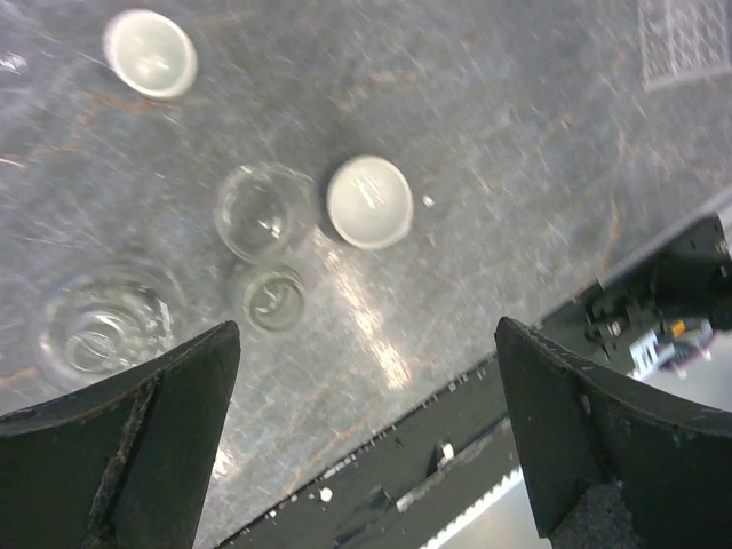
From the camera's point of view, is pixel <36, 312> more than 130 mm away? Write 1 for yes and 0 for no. 1
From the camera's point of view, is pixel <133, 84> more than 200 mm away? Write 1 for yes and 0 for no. 1
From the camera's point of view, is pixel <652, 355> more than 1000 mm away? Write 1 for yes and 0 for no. 0
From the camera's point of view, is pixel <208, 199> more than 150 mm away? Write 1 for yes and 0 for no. 1
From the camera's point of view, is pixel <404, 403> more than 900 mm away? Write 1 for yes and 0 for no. 0
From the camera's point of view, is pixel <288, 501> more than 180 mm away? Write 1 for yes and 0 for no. 1
